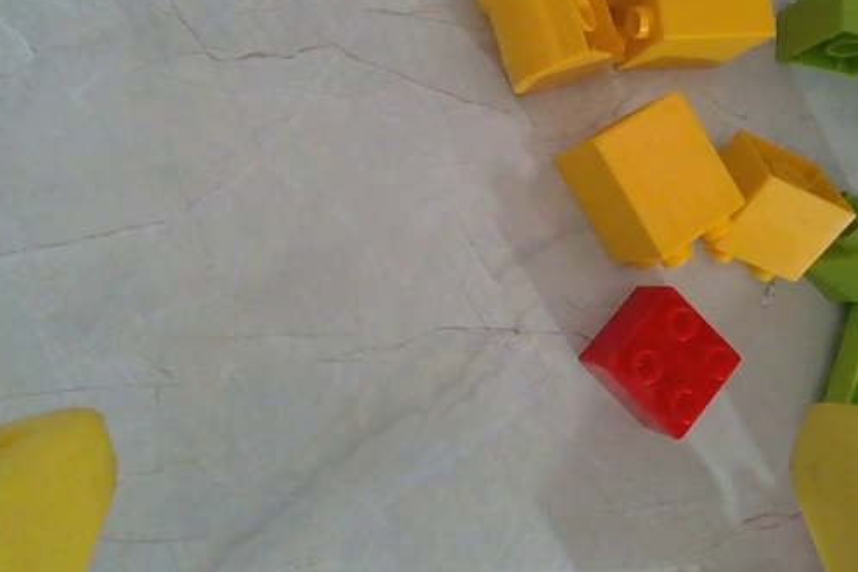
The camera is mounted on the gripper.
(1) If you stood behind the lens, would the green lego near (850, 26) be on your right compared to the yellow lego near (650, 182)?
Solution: yes
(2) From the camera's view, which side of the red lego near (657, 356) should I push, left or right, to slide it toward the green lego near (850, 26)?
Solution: left
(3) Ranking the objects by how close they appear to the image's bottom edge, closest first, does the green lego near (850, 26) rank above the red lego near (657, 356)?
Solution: no
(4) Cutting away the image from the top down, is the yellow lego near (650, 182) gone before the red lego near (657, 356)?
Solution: yes
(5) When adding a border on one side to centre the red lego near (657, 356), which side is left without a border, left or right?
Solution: left
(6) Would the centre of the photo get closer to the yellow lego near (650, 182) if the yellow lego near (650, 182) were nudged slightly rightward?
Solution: no
